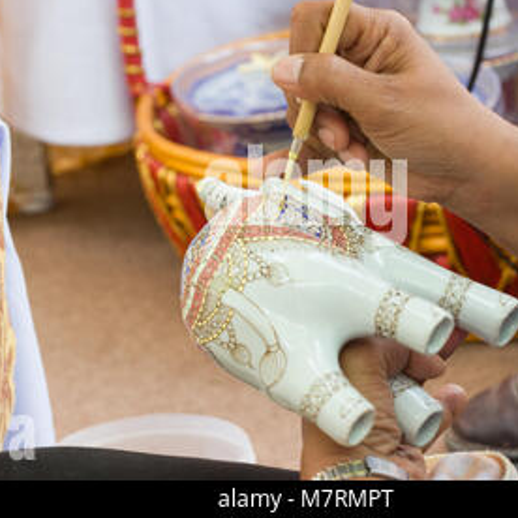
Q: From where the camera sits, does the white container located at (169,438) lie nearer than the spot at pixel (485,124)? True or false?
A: false
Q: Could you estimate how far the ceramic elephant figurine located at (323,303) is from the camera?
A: The ceramic elephant figurine located at (323,303) sits about 104.6 centimeters away.
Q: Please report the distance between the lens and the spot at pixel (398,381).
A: Looks like 107.4 centimeters.
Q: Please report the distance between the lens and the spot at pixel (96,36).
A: It's roughly 216.0 centimeters from the lens.
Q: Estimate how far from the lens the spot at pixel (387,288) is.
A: Depth: 105.0 centimeters.
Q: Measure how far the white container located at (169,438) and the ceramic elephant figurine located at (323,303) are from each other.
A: Estimated: 60.5 centimeters.
